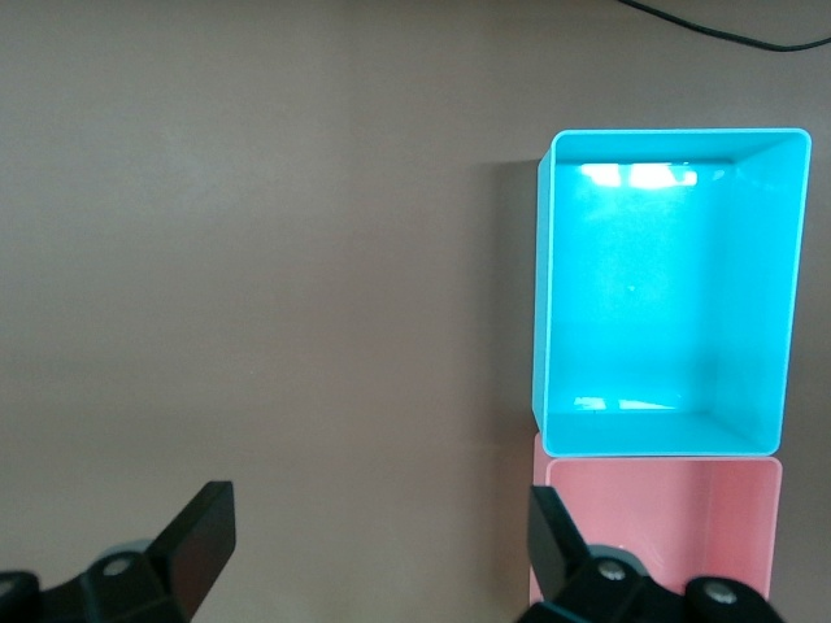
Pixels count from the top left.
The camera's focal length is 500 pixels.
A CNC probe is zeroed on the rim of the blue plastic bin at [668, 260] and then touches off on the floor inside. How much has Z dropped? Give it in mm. approximately 93 millimetres
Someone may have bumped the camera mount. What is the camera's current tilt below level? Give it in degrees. approximately 82 degrees
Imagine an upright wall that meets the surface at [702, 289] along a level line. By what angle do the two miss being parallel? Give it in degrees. approximately 90 degrees
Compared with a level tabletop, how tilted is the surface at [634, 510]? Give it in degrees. approximately 0 degrees
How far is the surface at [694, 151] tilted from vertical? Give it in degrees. approximately 8 degrees
